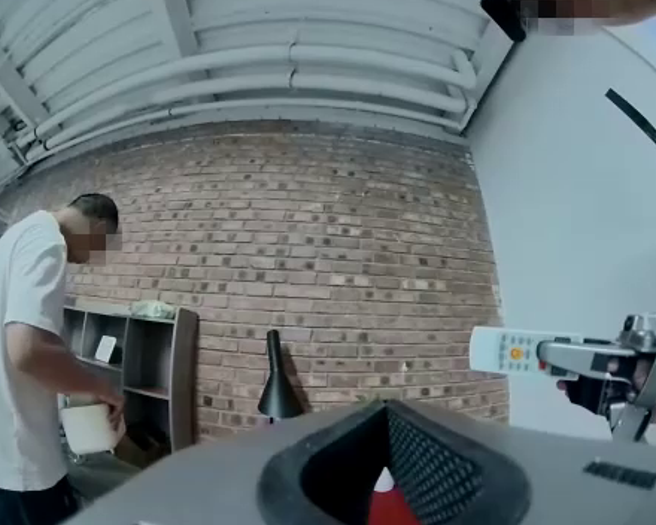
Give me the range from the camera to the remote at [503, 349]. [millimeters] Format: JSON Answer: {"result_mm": 200}
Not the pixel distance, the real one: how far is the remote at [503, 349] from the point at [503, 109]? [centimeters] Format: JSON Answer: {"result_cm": 152.1}
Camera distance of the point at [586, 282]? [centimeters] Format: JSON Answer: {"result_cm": 46.0}
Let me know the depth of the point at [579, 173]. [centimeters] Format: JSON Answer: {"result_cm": 50.5}
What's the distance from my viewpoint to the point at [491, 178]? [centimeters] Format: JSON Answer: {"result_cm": 107.8}
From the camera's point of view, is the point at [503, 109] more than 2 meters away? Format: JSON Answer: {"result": false}
